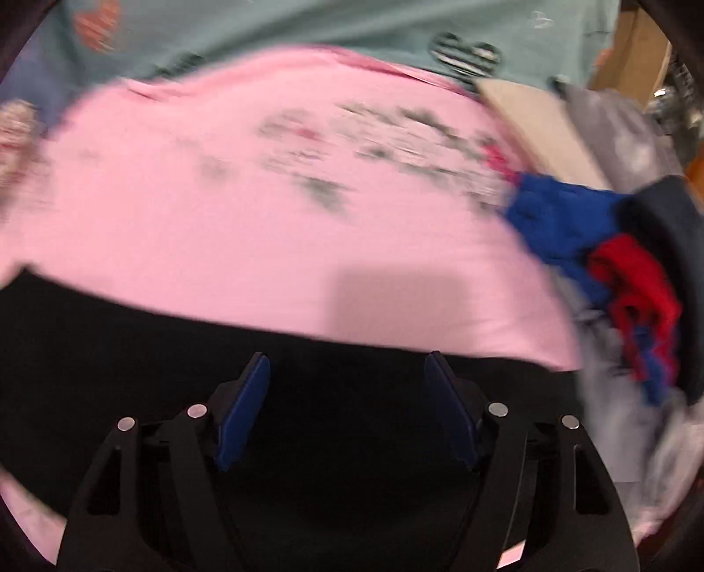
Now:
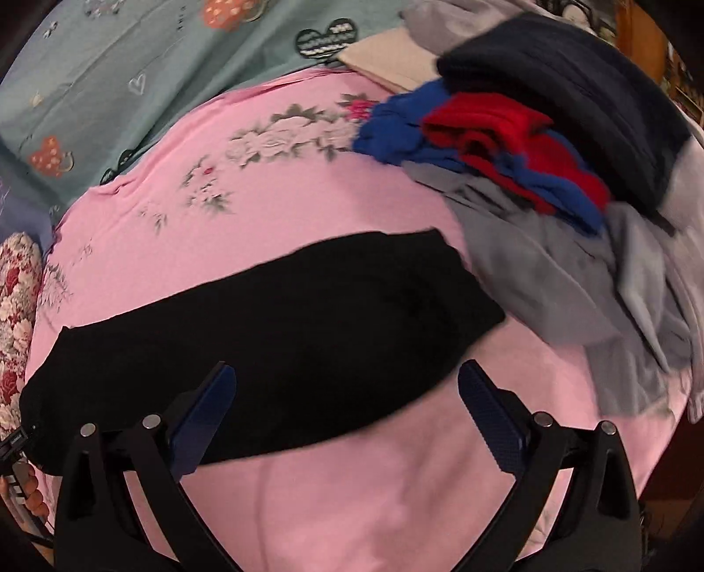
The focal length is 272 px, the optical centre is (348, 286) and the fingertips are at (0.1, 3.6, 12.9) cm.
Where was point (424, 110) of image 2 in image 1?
[587, 225]
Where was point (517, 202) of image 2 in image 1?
[624, 361]
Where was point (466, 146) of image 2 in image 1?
[627, 304]
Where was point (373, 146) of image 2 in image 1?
[529, 228]
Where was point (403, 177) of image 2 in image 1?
[546, 278]
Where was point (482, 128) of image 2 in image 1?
[650, 302]
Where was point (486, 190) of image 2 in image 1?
[609, 339]
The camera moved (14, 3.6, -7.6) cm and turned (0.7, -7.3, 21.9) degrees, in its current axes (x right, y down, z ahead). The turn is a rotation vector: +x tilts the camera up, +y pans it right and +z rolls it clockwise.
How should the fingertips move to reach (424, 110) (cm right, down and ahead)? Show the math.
Match in image 1: (587, 225)
Lens distortion: too large to triangulate
Estimated depth ≈ 23.0 cm
Right of the camera ≈ 7.9 cm
Down from the camera ≈ -18.2 cm
Offset = (right, down, depth) − fingertips = (7.9, -18.2, 23.0) − (0.1, 3.6, 12.9) = (7.8, -21.8, 10.1) cm
Would closing now pinch that exact spot? no
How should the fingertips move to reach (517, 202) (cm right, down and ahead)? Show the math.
Match in image 1: (624, 361)
Lens distortion: too large to triangulate
Estimated depth ≈ 19.1 cm
Right of the camera ≈ 14.4 cm
Down from the camera ≈ -7.2 cm
Offset = (right, down, depth) − fingertips = (14.4, -7.2, 19.1) − (0.1, 3.6, 12.9) = (14.3, -10.8, 6.2) cm
Would closing now pinch that exact spot? no
